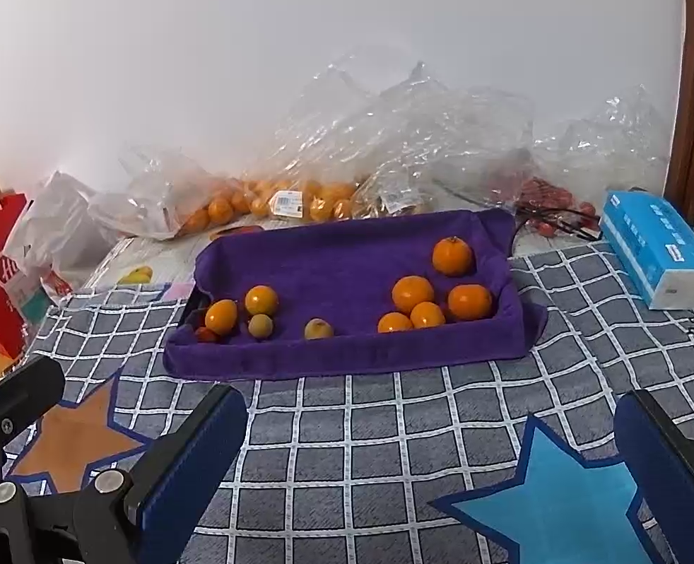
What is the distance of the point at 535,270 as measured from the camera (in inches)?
17.96

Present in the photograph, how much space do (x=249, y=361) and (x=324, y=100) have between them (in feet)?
1.203

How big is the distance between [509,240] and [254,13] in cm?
49.8

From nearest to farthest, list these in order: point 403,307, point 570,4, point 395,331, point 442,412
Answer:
1. point 442,412
2. point 395,331
3. point 403,307
4. point 570,4

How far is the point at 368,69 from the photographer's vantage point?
591 mm

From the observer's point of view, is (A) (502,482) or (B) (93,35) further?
(B) (93,35)

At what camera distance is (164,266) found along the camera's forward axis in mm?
581

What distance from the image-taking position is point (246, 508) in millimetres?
284

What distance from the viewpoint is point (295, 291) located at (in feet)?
1.594

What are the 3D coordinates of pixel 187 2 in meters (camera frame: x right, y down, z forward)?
(-0.275, -0.428, 0.553)

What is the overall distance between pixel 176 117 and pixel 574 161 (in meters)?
0.640

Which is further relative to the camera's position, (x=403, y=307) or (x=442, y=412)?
(x=403, y=307)

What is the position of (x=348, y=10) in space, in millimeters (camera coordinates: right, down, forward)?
(-14, -389, 543)

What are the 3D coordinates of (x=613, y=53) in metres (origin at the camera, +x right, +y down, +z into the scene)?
(0.396, -0.357, 0.509)

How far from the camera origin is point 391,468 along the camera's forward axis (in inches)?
11.64

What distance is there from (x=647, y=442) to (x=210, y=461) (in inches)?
3.99

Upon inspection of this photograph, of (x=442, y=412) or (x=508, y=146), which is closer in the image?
(x=442, y=412)

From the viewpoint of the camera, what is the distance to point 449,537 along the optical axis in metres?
0.243

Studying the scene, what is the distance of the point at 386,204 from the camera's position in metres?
0.571

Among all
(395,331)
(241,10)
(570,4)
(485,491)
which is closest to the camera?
(485,491)

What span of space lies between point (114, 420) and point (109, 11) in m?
0.646

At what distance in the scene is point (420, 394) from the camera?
0.352 metres

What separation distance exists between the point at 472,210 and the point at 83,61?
73.5cm
